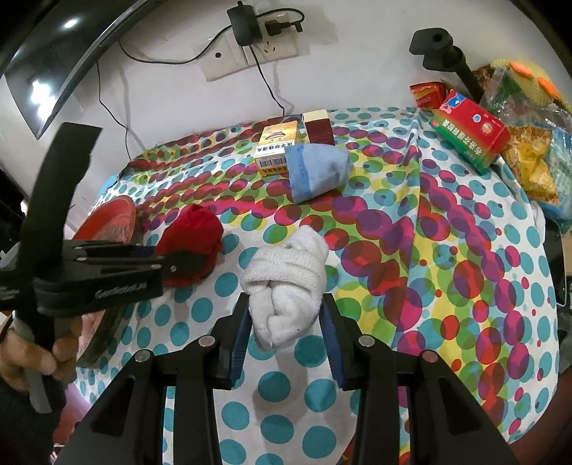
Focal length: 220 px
- direct distance pixel x=262, y=160–pixel x=161, y=206 (millimeters): 184
- larger camera distance pixel x=331, y=243 or pixel x=161, y=206: pixel x=161, y=206
- pixel x=293, y=64-pixel x=290, y=374 closer to camera: pixel x=290, y=374
- how much farther pixel x=419, y=352 is than pixel x=218, y=340 (millimeters): 41
- pixel x=262, y=160 depth (from camera) (millimeters): 249
- spatial distance pixel x=218, y=340 to pixel x=290, y=374 (millimeters): 86
